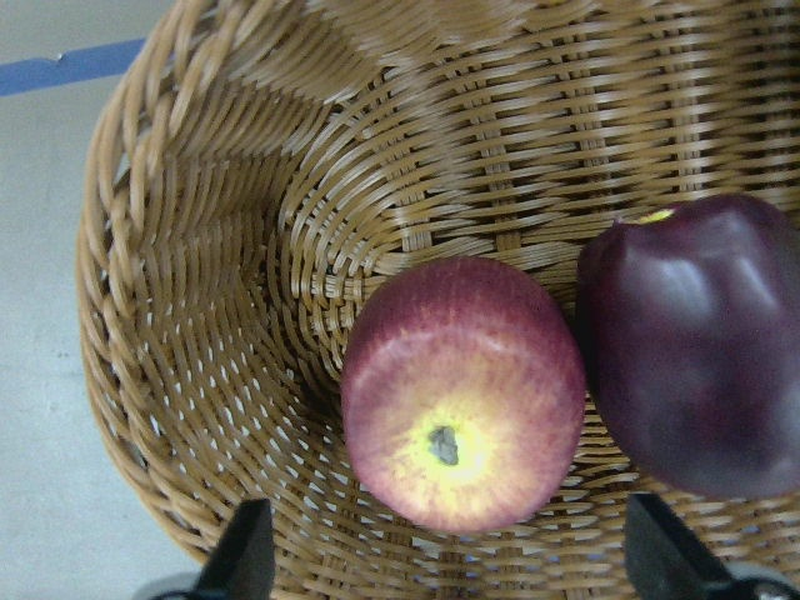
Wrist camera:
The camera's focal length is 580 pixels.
Is the dark purple apple at (688, 303) less than 8.2 in from the gripper's fingertips?
yes
